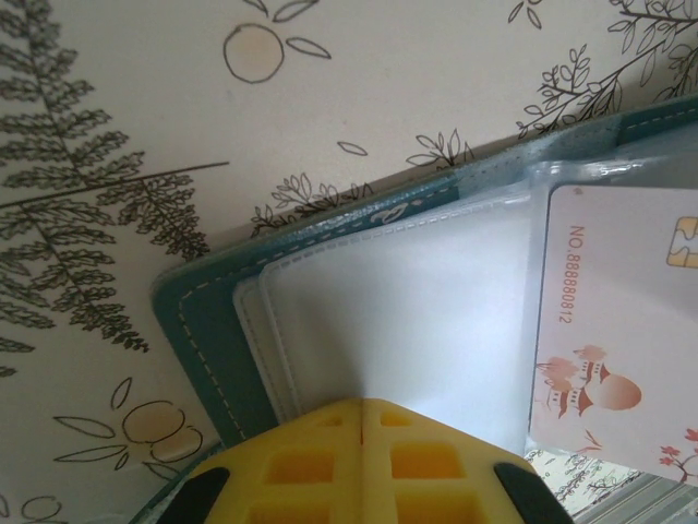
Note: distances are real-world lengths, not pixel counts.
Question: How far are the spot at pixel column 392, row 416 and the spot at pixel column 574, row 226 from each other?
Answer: 0.056 m

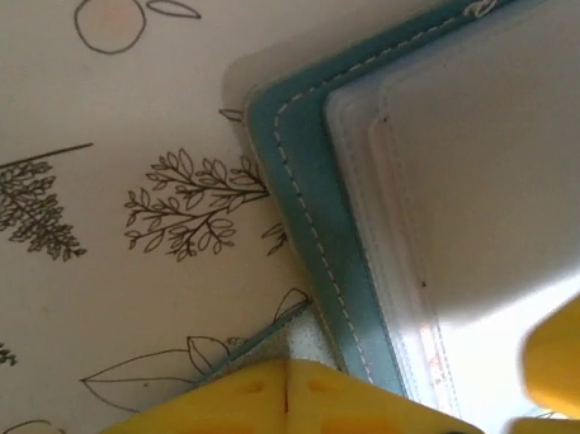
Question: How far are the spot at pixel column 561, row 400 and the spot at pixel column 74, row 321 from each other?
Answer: 0.081 m

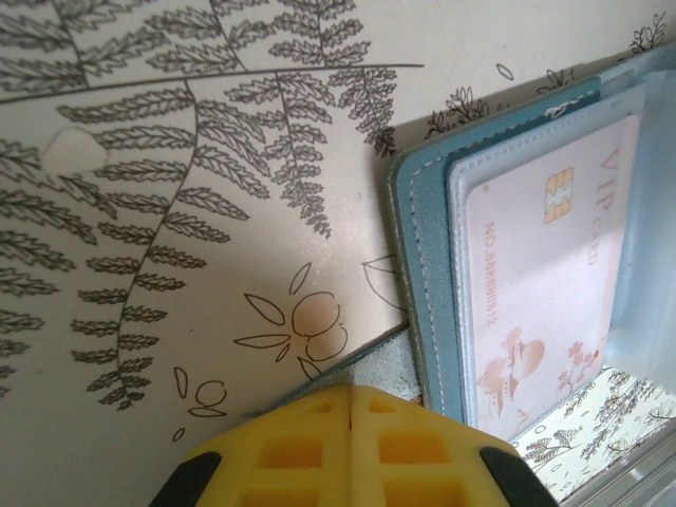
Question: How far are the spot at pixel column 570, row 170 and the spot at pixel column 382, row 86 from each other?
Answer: 0.051 m

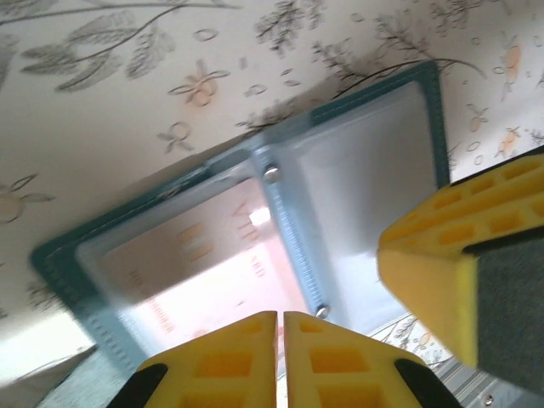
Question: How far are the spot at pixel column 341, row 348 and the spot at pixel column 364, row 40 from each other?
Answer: 0.115 m

